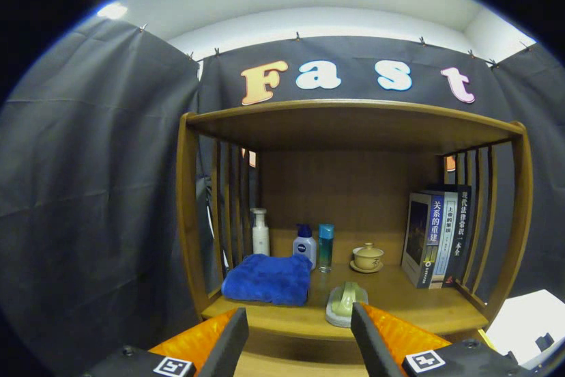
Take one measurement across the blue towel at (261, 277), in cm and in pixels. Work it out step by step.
True size ≈ 15.8 cm
Opposite edges: (227, 275), (309, 281)
Size in pixels = √((309 − 227)² + (281 − 275)²) = 82 px
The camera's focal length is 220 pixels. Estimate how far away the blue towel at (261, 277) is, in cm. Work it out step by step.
Depth = focal length × true size ÷ size in pixels = 220 × 15.8 ÷ 82 = 42.4 cm
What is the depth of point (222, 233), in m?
0.434
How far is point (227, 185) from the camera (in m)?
0.454
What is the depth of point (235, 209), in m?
0.496
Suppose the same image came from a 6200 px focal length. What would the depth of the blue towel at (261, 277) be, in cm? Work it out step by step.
Depth = focal length × true size ÷ size in pixels = 6200 × 15.8 ÷ 82 = 1194.6 cm
